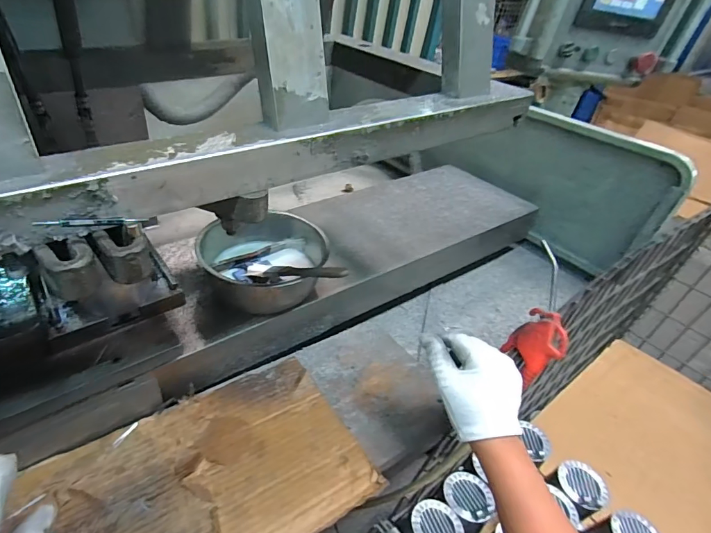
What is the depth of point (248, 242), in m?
0.583
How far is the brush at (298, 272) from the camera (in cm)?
56.0
